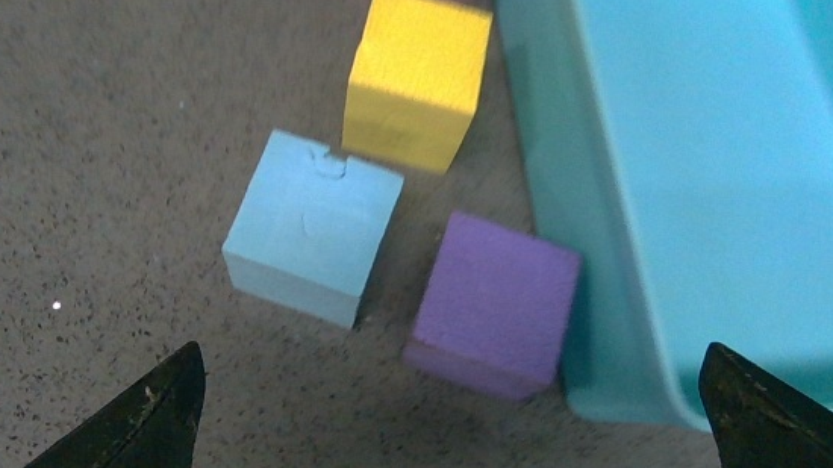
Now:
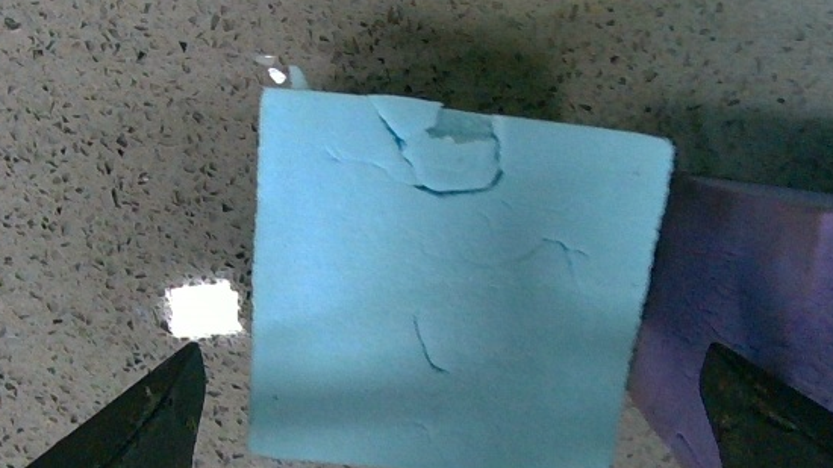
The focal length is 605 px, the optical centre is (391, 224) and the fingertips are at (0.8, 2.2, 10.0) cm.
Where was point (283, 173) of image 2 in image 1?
[271, 156]
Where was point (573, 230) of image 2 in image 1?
[366, 197]
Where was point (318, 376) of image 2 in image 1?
[261, 226]
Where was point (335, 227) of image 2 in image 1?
[282, 178]
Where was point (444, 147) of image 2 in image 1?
[328, 161]
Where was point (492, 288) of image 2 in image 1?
[333, 210]
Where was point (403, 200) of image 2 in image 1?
[309, 175]
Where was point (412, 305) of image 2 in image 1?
[303, 210]
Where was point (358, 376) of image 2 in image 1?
[276, 230]
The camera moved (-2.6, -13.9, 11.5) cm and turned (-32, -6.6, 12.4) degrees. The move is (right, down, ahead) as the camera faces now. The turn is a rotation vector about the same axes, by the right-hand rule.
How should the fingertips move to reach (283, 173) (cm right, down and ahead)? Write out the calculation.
Match in image 1: (271, 156)
Lens distortion: small
Without the rotation = (271, 156) rotated by (32, 6.6, -12.4) degrees = (266, -216)
Shift in y = -216 - 173 = -389 px
Pixels from centre = -216 - 224 = -440 px
Depth = (focal length * move down - pixels from centre * move ahead) / shift = (605 * (-13.9) - (-440) * 11.5) / (-389) = (-8409.5 - (-5060)) / (-389) = -3349.5 / (-389) = 8.6 cm
Right of the camera = (x - centre x) * depth / focal length = (283 - 391) * 8.6 / 605 = -1.5 cm
Down from the camera = (y - centre y) * depth / focal length = (173 - 224) * 8.6 / 605 = -0.7 cm
From the fingertips = (right, down, depth) - fingertips = (-1.5, -0.7, 8.6) - (0.8, 2.2, 10.0) = (-2.3, -2.9, -1.4) cm
Between the fingers? no
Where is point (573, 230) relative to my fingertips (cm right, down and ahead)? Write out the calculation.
Match in image 1: (366, 197)
Lens distortion: small
Without the rotation = (366, 197) rotated by (32, 6.6, -12.4) degrees = (390, -191)
Shift in y = -191 - 230 = -421 px
Pixels from centre = -191 - 224 = -415 px
Depth = (focal length * move down - pixels from centre * move ahead) / shift = (605 * (-13.9) - (-415) * 11.5) / (-421) = (-8409.5 - (-4772.5)) / (-421) = -3637 / (-421) = 8.6 cm
Right of the camera = (x - centre x) * depth / focal length = (573 - 391) * 8.6 / 605 = 2.6 cm
Down from the camera = (y - centre y) * depth / focal length = (230 - 224) * 8.6 / 605 = 0.1 cm
From the fingertips = (right, down, depth) - fingertips = (2.6, 0.1, 8.6) - (0.8, 2.2, 10.0) = (1.8, -2.1, -1.4) cm
Between the fingers? no
